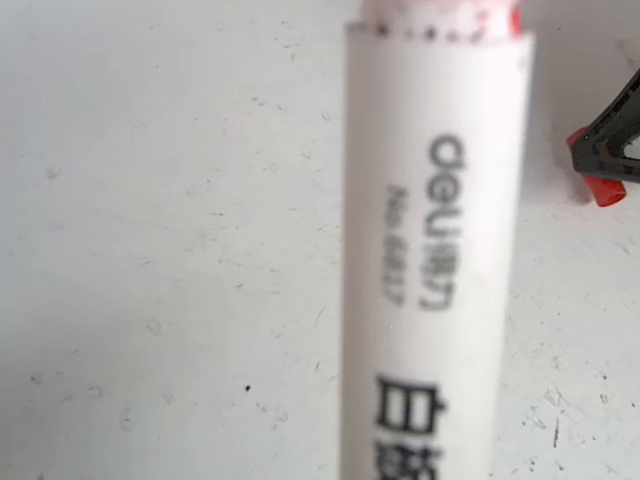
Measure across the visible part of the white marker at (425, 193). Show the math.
Physical span: about 1.4 cm
Edges: (345, 191), (516, 196)
Apparent span = sqrt((516 - 345)^2 + (196 - 191)^2) = 171 px
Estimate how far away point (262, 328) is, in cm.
24.0
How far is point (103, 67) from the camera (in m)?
0.273
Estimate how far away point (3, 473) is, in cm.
19.0
